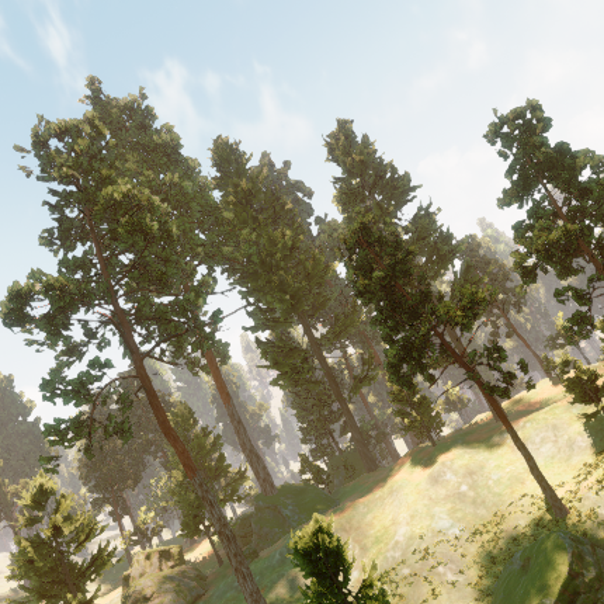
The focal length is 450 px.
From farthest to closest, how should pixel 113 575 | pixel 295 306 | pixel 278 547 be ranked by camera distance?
pixel 113 575, pixel 295 306, pixel 278 547

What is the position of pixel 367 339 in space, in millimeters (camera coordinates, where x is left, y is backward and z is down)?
(-9929, -70315, 5642)

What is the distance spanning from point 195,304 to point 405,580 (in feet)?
86.2

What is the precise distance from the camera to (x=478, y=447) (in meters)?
42.6

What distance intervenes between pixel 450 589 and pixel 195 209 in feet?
151

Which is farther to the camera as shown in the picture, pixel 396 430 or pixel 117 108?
pixel 396 430

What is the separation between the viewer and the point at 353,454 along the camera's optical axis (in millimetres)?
64995

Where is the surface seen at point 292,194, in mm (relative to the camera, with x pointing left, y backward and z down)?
(1722, -74548, -18009)

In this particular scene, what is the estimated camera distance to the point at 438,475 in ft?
131

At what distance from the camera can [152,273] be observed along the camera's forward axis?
40814 mm

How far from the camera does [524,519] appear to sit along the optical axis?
32.1 meters

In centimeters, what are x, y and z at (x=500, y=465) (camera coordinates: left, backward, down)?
(-1628, -3799, 1343)

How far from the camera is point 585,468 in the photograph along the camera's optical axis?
32.4 metres

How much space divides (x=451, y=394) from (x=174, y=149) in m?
53.2

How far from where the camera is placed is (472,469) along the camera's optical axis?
38818mm

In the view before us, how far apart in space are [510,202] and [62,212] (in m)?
38.0

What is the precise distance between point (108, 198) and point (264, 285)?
2198cm

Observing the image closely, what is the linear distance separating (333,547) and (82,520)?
33.2m

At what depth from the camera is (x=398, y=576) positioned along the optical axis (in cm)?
3324

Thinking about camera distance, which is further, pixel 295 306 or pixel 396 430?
pixel 396 430

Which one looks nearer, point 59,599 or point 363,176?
point 59,599

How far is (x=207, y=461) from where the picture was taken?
63.8 meters

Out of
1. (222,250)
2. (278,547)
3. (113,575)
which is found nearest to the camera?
(278,547)
